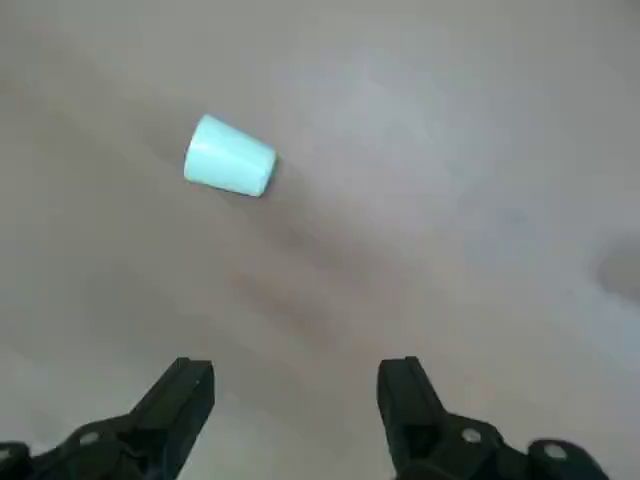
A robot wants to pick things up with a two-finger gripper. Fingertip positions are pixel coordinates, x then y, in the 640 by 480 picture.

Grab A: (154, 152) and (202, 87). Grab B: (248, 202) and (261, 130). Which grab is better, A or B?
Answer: B

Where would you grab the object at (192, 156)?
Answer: [[219, 194], [247, 128]]

